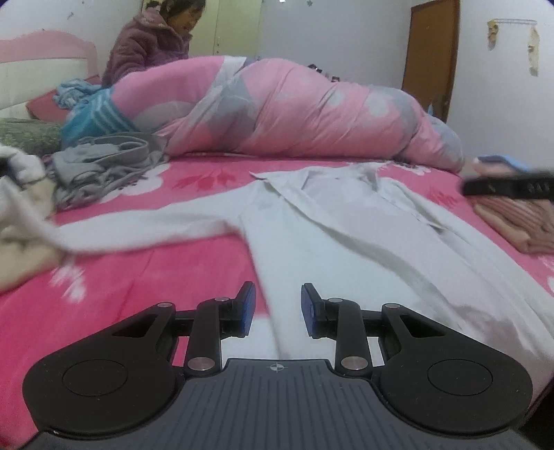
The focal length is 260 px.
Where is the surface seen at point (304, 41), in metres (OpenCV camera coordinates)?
(0.243, -1.773, 1.984)

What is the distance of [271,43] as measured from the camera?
1.972 meters

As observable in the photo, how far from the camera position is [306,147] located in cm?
66.5

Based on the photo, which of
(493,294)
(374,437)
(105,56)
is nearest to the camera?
(374,437)

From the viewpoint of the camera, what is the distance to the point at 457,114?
5.134 feet

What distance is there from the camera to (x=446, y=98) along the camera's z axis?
5.332 ft

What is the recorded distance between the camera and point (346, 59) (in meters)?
2.103

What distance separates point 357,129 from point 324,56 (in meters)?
1.972

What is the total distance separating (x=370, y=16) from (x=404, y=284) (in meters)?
2.805

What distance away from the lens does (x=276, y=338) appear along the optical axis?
211 millimetres

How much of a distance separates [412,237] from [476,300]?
0.531 ft

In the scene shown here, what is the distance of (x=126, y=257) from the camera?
0.266 meters

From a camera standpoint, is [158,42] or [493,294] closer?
[493,294]

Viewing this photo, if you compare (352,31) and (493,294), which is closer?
(493,294)

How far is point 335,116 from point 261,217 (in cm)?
43.1

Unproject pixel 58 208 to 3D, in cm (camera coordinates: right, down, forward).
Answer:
(-38.0, -3.5, 32.6)

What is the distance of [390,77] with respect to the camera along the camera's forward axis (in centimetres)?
221.0

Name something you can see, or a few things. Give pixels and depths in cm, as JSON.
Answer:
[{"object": "pink bed", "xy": [121, 287], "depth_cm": 22.5}, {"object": "white shirt", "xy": [346, 235], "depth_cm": 37.6}]
